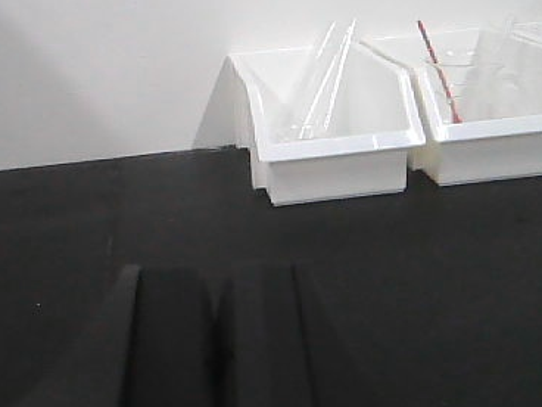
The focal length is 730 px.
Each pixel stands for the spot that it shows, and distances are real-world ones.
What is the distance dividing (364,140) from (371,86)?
117 millimetres

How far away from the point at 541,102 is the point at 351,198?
0.220 metres

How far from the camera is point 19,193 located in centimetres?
77.0

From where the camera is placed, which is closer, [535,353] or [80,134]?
[535,353]

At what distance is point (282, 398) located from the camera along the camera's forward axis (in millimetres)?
85

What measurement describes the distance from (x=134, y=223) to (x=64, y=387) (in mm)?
602

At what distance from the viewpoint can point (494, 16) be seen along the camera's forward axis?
88.7 cm

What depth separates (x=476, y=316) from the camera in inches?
19.96

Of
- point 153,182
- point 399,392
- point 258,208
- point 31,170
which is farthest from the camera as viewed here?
point 31,170

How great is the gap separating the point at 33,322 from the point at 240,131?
15.52 inches

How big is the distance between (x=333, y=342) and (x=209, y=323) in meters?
0.017

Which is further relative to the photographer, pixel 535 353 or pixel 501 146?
pixel 501 146

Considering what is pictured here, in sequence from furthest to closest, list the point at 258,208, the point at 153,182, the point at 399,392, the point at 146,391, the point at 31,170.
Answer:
the point at 31,170
the point at 153,182
the point at 258,208
the point at 399,392
the point at 146,391

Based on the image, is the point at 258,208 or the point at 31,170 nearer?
the point at 258,208

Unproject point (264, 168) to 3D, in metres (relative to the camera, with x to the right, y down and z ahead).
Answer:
(-0.006, -0.033, 0.691)

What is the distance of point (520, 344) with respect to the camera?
477 mm

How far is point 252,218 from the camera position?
2.213 feet

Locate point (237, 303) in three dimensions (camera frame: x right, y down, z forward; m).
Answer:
(-0.005, 0.014, 0.102)

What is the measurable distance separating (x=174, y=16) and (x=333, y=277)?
1.323 feet

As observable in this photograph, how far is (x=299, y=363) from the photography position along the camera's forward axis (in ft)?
0.300

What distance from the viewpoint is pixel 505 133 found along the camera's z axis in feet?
2.248

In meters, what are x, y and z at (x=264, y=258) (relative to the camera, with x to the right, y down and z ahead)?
(-0.006, 0.044, 0.596)

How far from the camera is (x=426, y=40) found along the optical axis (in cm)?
84.6
